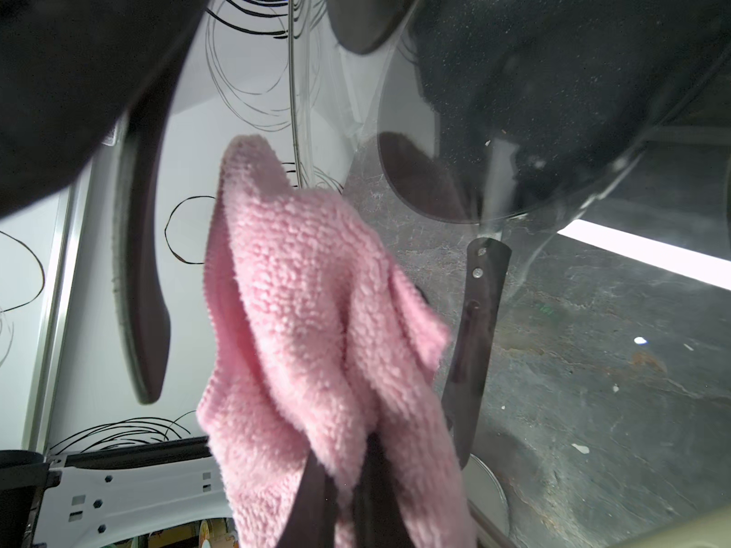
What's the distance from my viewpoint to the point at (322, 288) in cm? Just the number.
7.9
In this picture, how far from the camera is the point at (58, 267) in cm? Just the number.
42.2
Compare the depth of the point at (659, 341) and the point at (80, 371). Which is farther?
point at (80, 371)
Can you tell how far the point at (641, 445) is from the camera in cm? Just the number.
24.3
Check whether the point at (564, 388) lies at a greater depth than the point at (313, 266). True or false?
True
